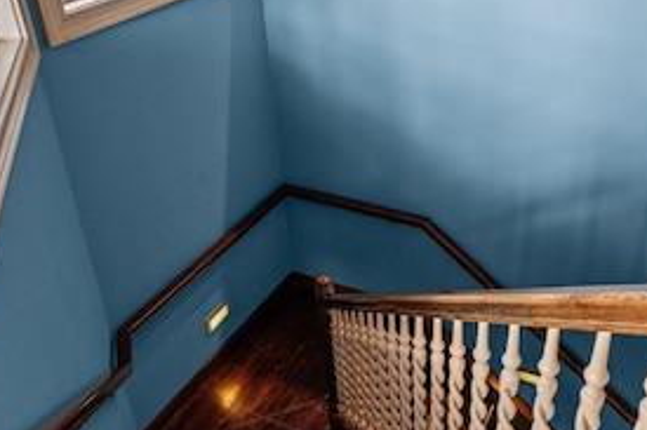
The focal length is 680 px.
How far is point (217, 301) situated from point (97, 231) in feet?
3.84

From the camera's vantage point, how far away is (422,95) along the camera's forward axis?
139 inches

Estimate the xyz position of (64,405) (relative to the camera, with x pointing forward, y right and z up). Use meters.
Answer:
(2.19, -0.74, -0.55)

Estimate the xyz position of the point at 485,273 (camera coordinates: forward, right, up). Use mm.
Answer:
(3802, 936, -325)

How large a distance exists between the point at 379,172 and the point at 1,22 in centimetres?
224

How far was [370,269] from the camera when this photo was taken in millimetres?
4476

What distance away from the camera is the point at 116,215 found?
3.03 meters

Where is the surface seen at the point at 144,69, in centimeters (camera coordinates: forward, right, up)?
(296, -74, 63)

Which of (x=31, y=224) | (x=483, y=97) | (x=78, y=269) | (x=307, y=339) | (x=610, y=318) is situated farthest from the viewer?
(x=307, y=339)

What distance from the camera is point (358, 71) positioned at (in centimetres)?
365

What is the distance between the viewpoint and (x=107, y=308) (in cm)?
305

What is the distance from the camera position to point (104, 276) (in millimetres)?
3030

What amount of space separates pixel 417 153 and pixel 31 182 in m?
2.17

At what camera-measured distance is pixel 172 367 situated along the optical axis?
12.2ft

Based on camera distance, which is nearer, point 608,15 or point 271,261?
point 608,15

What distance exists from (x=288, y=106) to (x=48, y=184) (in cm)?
197

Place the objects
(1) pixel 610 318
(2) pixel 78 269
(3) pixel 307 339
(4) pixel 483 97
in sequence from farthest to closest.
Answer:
(3) pixel 307 339 → (4) pixel 483 97 → (2) pixel 78 269 → (1) pixel 610 318

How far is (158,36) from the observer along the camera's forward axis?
300 centimetres

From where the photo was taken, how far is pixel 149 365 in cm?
352

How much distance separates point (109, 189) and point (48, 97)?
565 millimetres

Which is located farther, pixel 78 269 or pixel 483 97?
pixel 483 97

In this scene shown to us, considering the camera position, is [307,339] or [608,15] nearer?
[608,15]

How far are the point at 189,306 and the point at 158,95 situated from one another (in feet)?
3.87
